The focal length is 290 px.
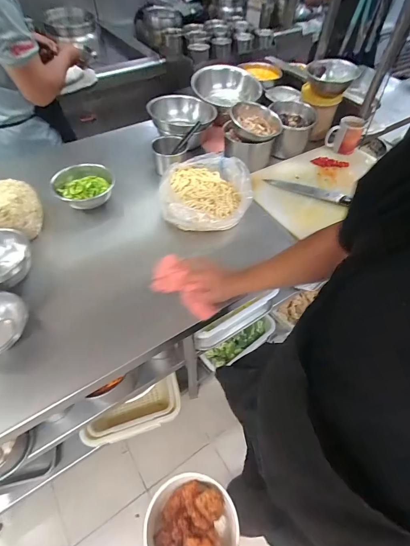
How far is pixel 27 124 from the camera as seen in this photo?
3.707ft

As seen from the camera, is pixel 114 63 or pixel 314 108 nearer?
pixel 314 108

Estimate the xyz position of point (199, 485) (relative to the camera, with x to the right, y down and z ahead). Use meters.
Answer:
(-0.009, 0.353, 0.489)

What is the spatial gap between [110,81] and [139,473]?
222.7 centimetres

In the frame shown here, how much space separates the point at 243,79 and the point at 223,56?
89.9cm

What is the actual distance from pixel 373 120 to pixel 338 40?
300 mm

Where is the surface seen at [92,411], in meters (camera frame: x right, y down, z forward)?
(-0.347, 0.427, 0.906)

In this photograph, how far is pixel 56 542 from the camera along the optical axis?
1065mm

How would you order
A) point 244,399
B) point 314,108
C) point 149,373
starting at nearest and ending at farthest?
1. point 244,399
2. point 149,373
3. point 314,108

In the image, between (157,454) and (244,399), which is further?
(157,454)

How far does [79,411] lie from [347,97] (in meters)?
1.426

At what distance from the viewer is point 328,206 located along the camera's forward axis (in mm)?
876

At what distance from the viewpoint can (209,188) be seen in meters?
0.869

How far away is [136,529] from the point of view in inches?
44.28

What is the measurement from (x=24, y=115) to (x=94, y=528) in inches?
61.79

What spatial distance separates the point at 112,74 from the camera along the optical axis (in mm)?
1848

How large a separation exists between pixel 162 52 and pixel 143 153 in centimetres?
122.4

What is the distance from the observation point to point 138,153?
126.1cm

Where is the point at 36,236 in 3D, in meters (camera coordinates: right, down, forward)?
(-0.463, -0.101, 0.810)

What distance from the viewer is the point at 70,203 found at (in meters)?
0.833

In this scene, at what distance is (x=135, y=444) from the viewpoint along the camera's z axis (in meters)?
1.228

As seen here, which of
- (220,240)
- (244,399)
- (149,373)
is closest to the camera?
(244,399)

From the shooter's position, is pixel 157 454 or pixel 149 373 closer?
pixel 149 373
